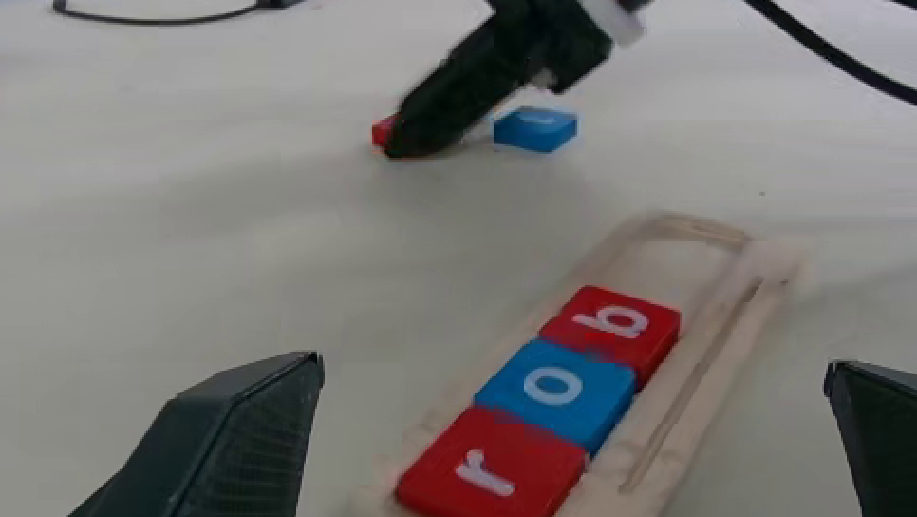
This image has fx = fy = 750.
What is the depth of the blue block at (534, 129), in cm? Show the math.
Real size ≈ 4.1 cm
Edges: (492, 124), (575, 134)
Apparent size = √((575 - 492)² + (134 - 124)²) = 84 px
Depth = focal length × real size / apparent size = 750 × 4.1 / 84 = 36.6 cm
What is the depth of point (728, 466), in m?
0.189
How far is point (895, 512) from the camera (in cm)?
8.5
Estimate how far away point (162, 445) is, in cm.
7.1
